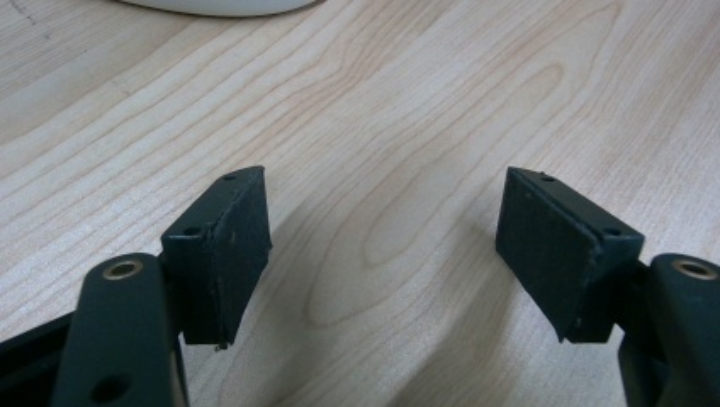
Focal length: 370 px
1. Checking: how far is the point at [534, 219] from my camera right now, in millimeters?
About 77 mm.
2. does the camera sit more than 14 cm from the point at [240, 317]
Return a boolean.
False
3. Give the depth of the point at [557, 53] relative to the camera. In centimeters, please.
About 13.9 cm.
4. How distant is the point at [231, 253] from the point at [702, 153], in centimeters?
About 14.7 cm.
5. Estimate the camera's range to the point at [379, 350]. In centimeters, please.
About 9.3 cm.
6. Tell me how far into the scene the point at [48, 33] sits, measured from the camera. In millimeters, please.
About 141 mm.
